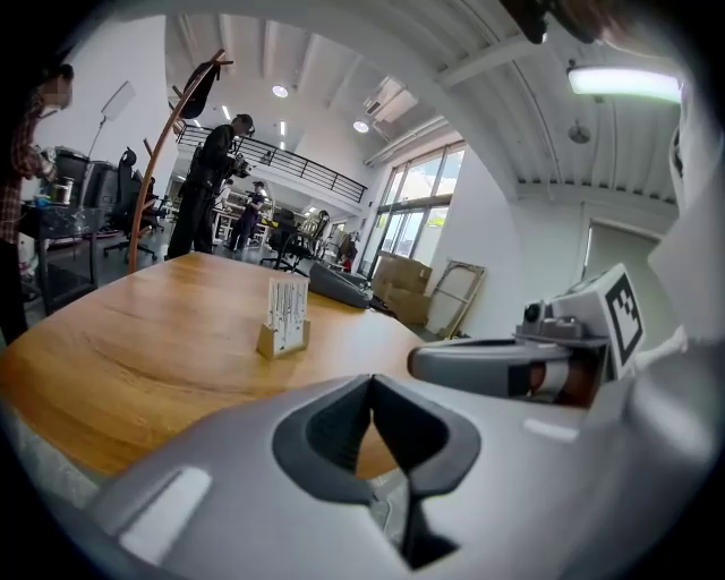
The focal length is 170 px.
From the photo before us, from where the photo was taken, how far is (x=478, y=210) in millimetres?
2415

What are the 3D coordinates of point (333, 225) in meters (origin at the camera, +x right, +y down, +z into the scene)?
(-1.318, -2.652, 6.725)

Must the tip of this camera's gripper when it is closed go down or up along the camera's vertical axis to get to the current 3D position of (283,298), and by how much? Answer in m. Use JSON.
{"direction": "up", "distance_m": 0.038}

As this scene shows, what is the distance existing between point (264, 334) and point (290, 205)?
7.83 metres

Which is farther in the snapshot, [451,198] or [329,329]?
[451,198]

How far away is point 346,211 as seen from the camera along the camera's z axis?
6.08 meters

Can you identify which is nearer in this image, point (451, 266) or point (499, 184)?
point (499, 184)

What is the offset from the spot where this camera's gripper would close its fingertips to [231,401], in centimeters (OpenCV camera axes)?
(-18.5, 9.4, 5.7)

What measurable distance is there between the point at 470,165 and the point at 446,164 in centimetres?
118.1

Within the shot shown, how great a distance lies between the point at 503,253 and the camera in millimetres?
2007

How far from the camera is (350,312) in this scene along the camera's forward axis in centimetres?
69.2

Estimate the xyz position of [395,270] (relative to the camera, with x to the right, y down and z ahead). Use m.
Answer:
(0.487, -0.322, 2.707)

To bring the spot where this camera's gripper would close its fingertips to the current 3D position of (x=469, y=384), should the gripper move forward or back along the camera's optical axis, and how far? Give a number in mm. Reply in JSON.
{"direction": "back", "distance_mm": 27}

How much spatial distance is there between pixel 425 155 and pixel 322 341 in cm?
592.6

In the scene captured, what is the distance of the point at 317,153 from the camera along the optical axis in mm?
5065

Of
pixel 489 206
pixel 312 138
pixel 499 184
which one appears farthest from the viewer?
pixel 312 138

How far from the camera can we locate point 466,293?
7.565 feet

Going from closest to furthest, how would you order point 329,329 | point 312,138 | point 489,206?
1. point 329,329
2. point 489,206
3. point 312,138

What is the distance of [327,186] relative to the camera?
5.64m

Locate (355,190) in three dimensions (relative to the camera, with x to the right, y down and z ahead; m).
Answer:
(-0.405, -3.852, 6.057)

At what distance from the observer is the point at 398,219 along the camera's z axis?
4841mm

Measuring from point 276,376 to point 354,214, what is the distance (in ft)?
22.01

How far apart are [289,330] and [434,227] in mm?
4007

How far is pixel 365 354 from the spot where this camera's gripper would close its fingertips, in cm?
32.2

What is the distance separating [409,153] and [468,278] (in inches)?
182.30

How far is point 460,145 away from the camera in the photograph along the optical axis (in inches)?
124.33

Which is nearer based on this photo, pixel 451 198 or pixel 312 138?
pixel 451 198
